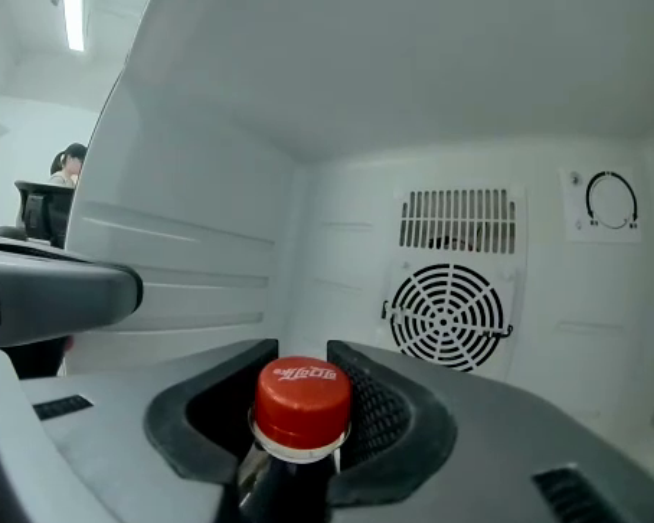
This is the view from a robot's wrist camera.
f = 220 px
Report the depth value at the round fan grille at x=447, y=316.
0.163 metres
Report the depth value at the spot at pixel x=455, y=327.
0.160 metres
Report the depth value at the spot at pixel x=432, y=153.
0.170 metres
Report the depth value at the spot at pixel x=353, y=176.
0.215 metres
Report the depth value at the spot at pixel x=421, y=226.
0.179 metres
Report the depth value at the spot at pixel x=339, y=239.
0.222 metres
